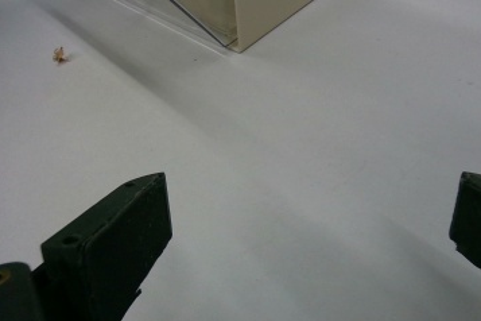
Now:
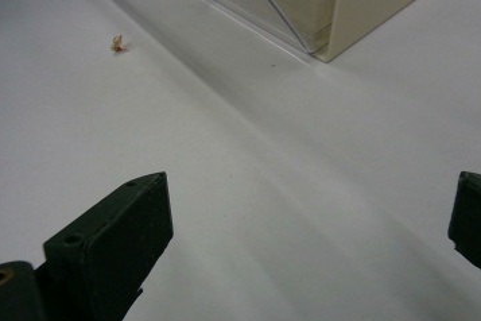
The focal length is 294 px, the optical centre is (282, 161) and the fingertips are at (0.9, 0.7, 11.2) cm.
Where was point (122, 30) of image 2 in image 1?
[62, 42]
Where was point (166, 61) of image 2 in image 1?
[103, 66]
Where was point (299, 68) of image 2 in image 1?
[217, 59]
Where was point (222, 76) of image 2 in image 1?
[153, 74]
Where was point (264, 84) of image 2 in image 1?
[187, 75]
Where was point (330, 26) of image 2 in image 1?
[236, 22]
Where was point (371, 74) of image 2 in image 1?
[277, 58]
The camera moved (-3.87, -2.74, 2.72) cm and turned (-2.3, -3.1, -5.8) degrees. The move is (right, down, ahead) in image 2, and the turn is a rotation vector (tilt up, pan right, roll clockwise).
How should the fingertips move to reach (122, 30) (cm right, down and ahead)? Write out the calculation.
In image 1: (62, 42)
Lens distortion: small
Without the rotation = (62, 42) rotated by (2.3, 3.1, 5.8) degrees = (95, 12)
Shift in x = 95 - 122 = -27 px
Pixels from centre = 95 - 282 = -187 px
Depth = (focal length * move right - pixels from centre * move ahead) / shift = (294 * (-3.87) - (-187) * 2.72) / (-27) = (-1137.78 - (-508.64)) / (-27) = -629.14 / (-27) = 23.3 cm
Right of the camera ≈ -12.8 cm
Down from the camera ≈ -10.5 cm
Offset = (right, down, depth) - fingertips = (-12.8, -10.5, 23.3) - (0.9, 0.7, 11.2) = (-13.7, -11.2, 12.1) cm
Between the fingers? no
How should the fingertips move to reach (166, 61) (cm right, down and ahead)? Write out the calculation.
In image 1: (103, 66)
Lens distortion: small
Without the rotation = (103, 66) rotated by (2.3, 3.1, 5.8) degrees = (132, 39)
Shift in x = 132 - 166 = -34 px
Pixels from centre = 132 - 282 = -150 px
Depth = (focal length * move right - pixels from centre * move ahead) / shift = (294 * (-3.87) - (-150) * 2.72) / (-34) = (-1137.78 - (-408)) / (-34) = -729.78 / (-34) = 21.5 cm
Right of the camera = (x - centre x) * depth / focal length = (166 - 282) * 21.5 / 294 = -8.5 cm
Down from the camera = (y - centre y) * depth / focal length = (61 - 161) * 21.5 / 294 = -7.3 cm
Offset = (right, down, depth) - fingertips = (-8.5, -7.3, 21.5) - (0.9, 0.7, 11.2) = (-9.4, -8.0, 10.3) cm
Between the fingers? no
